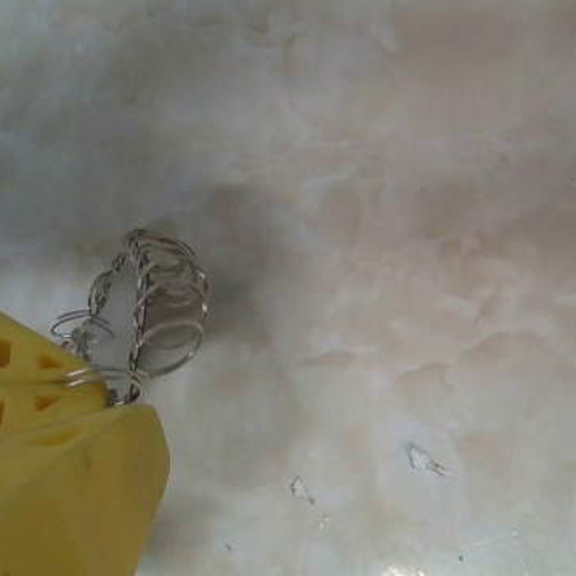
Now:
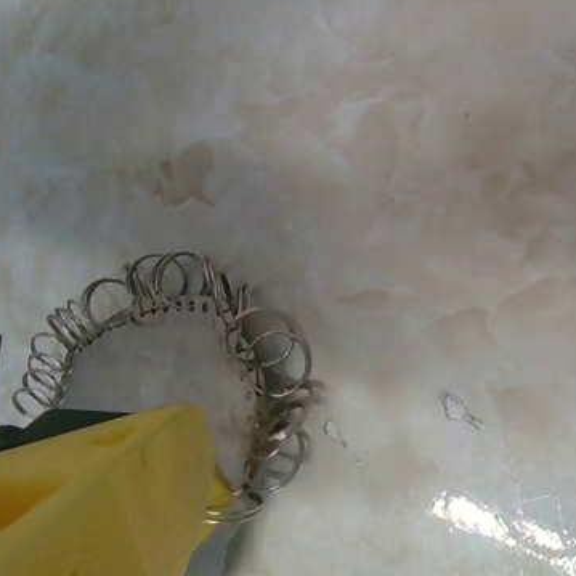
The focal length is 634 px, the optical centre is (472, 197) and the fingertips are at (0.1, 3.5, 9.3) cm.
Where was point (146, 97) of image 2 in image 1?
[107, 173]
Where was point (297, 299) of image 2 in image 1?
[263, 363]
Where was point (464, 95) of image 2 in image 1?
[420, 172]
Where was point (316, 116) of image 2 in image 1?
[282, 190]
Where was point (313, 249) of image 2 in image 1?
[279, 315]
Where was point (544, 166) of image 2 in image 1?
[493, 234]
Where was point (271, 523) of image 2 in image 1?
out of view
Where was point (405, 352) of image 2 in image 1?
[370, 407]
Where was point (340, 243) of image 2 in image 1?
[306, 308]
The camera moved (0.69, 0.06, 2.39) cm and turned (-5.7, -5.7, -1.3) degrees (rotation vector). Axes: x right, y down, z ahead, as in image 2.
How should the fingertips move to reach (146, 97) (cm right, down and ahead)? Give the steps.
Same point in image 1: (107, 173)
Lens distortion: small
With the camera's turn undone = (107, 173) rotated by (5.7, 5.7, 1.3) degrees = (185, 105)
Disparity in x = 185 − 146 = 39 px
Pixels from centre = 185 − 472 = -287 px
Depth = (focal length × move right − pixels from centre × move ahead) / disparity = (634 × 0.69 − (-287) × 2.39) / 39 = (437.46 − (-685.93)) / 39 = 1123.39 / 39 = 28.8 cm
Right of the camera ≈ -15.0 cm
Down from the camera ≈ -4.6 cm
Offset = (right, down, depth) − fingertips = (-15.0, -4.6, 28.8) − (0.1, 3.5, 9.3) = (-15.1, -8.1, 19.5) cm
Between the fingers? no
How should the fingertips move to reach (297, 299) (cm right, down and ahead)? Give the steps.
Same point in image 1: (263, 363)
Lens distortion: small
With the camera's turn undone = (263, 363) rotated by (5.7, 5.7, 1.3) degrees = (332, 290)
Disparity in x = 332 − 297 = 35 px
Pixels from centre = 332 − 472 = -140 px
Depth = (focal length × move right − pixels from centre × move ahead) / disparity = (634 × 0.69 − (-140) × 2.39) / 35 = (437.46 − (-334.6)) / 35 = 772.06 / 35 = 22.1 cm
Right of the camera = (x − centre x) × depth / focal length = (297 − 472) × 22.1 / 634 = -6.1 cm
Down from the camera = (y − centre y) × depth / focal length = (299 − 197) × 22.1 / 634 = 3.6 cm
Offset = (right, down, depth) − fingertips = (-6.1, 3.6, 22.1) − (0.1, 3.5, 9.3) = (-6.2, 0.1, 12.8) cm
Between the fingers? no
